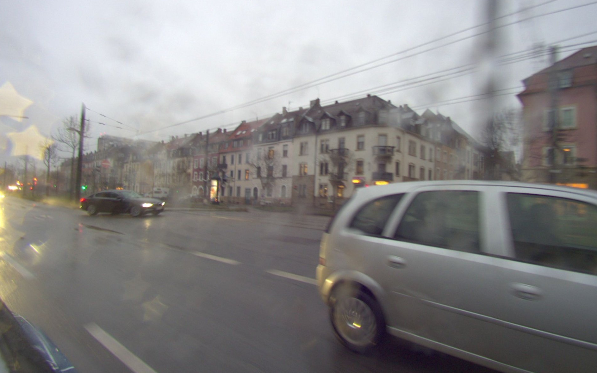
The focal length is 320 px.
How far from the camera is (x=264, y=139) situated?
60.4 meters

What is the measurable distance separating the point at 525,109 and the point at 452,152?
101ft

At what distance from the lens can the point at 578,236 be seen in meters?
2.08

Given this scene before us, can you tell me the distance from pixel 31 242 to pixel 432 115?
72.6 m

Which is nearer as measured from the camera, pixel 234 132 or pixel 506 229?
pixel 506 229

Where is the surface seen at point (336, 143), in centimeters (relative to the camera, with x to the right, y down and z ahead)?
(574, -633, 4805)

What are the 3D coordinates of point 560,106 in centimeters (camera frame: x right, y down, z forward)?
(2459, -733, 3016)

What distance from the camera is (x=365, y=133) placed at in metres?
44.6

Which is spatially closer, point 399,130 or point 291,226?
point 291,226

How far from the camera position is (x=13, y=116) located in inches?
748

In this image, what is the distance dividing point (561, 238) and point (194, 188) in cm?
7981

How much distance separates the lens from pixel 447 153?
59733 mm

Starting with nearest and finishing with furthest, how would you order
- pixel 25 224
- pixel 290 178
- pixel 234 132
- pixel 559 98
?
pixel 25 224
pixel 559 98
pixel 290 178
pixel 234 132

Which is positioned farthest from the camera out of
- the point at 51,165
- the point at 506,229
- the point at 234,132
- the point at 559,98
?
the point at 234,132

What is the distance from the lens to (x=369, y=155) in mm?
43876

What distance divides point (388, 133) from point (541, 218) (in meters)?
43.8

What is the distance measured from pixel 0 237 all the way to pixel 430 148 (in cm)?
5453

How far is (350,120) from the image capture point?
47.4m

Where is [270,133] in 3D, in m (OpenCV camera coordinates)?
(-5.24, -9.66, 58.88)

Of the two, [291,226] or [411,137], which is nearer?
[291,226]

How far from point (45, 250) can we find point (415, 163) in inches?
1894

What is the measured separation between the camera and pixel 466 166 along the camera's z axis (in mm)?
68652

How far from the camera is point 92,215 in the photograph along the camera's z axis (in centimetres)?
1801
